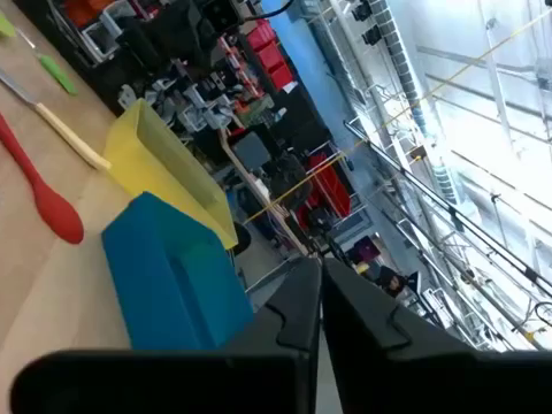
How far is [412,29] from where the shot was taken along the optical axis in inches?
144.48

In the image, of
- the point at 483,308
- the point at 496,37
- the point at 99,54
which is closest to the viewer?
the point at 99,54

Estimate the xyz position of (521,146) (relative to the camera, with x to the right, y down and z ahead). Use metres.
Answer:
(2.246, -0.552, 3.342)

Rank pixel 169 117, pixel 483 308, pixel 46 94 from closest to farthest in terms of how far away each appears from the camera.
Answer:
1. pixel 46 94
2. pixel 169 117
3. pixel 483 308

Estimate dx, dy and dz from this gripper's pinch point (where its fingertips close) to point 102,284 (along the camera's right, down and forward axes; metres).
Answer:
(-0.186, 0.059, 0.265)

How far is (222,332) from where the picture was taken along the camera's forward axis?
510 millimetres

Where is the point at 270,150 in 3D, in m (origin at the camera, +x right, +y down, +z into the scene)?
(-0.034, -0.372, 2.443)

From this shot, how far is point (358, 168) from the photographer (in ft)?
15.568

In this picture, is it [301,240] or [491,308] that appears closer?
[301,240]

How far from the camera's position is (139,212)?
0.404 m

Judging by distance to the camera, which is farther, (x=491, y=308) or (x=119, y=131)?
(x=491, y=308)

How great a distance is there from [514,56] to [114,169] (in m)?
3.252

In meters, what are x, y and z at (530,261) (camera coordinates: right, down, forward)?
(2.822, 0.606, 4.041)

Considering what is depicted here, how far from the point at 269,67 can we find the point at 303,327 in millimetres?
2276

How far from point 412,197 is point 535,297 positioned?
171.5cm

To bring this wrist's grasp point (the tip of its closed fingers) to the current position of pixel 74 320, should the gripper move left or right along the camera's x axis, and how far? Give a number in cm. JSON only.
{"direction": "left", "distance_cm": 18.3}

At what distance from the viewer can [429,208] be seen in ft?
15.436

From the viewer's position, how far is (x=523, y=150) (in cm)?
333.2

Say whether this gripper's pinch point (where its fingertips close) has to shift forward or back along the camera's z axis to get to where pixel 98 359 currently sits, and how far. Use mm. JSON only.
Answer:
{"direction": "back", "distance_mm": 74}

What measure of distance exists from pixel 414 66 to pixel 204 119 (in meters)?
2.604

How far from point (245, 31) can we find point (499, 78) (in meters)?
2.248

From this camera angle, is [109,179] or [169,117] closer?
[109,179]

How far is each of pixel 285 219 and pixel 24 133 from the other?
2408mm

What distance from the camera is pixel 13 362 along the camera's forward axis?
0.248 meters

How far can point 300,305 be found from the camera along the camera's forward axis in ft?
0.242

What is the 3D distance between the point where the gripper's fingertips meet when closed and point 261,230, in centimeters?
355.5

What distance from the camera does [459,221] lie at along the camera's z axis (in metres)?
4.533
